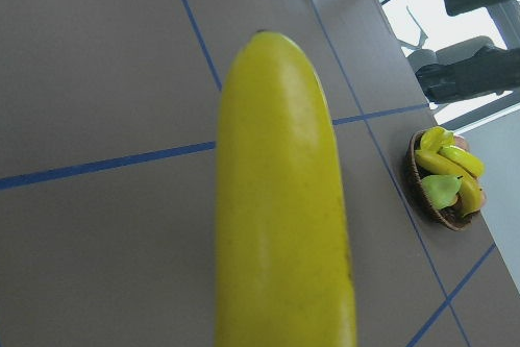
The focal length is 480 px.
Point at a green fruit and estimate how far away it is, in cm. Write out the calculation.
Location: (441, 188)
Edge pixels: (441, 175), (441, 208)
Size in the image = 208 - 175 = 33 px
True size: about 6.7 cm
Depth = focal length * true size / size in the image = 480 * 6.7 / 33 = 97.5 cm
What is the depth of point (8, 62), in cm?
46.9
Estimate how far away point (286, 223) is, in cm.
12.9
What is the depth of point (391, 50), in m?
1.15
